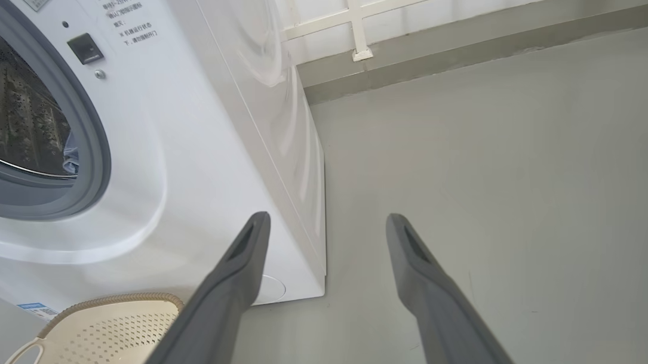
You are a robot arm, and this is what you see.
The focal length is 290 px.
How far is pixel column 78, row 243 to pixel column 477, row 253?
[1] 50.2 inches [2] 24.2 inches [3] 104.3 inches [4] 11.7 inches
2
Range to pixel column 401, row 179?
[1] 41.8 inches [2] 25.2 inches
2
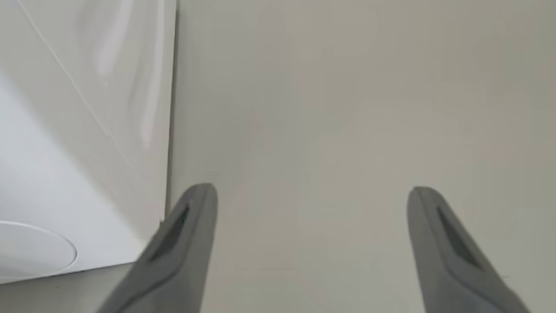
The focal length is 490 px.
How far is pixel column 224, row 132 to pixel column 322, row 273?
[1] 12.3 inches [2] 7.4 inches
2
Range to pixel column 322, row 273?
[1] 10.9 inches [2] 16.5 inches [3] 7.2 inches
2
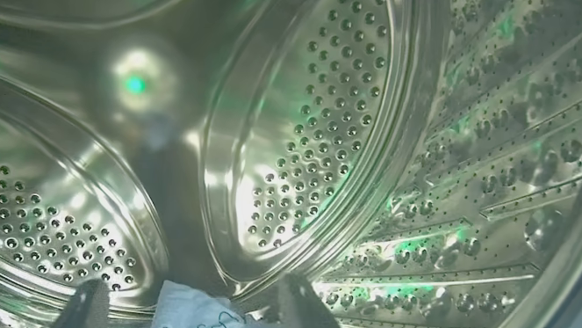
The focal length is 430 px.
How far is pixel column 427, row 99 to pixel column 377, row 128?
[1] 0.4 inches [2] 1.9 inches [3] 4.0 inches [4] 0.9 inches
2
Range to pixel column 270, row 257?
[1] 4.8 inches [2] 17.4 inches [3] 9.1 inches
2
